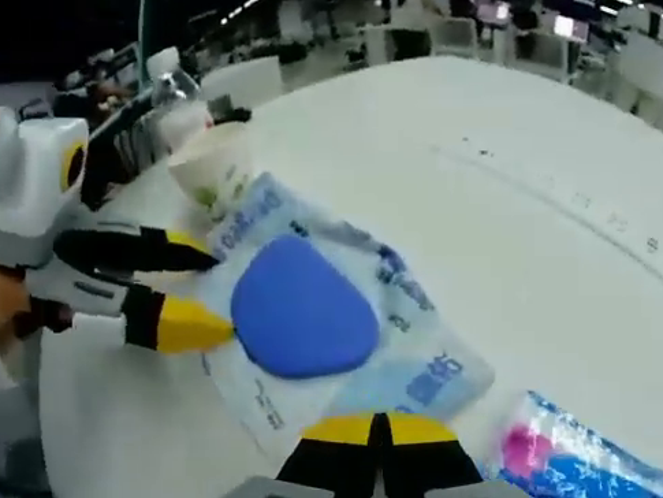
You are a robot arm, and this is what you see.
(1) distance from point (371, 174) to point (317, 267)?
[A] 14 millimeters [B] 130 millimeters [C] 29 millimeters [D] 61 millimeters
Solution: [B]
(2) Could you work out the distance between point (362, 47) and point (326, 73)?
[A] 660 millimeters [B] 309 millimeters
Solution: [A]
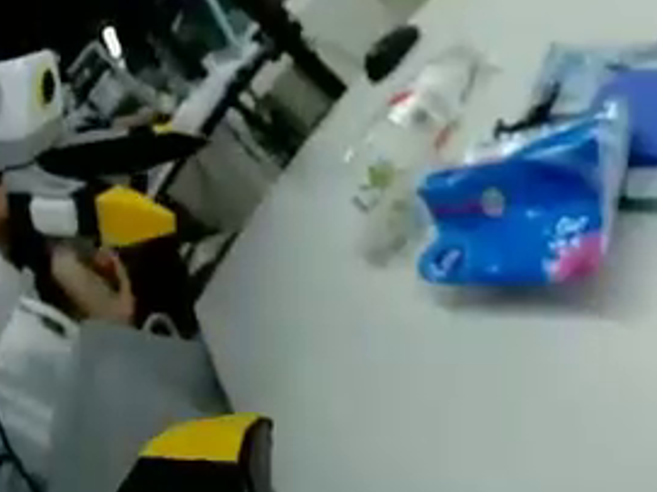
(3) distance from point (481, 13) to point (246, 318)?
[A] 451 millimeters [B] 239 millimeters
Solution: [A]
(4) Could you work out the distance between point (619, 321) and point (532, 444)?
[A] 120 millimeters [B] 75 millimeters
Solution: [B]
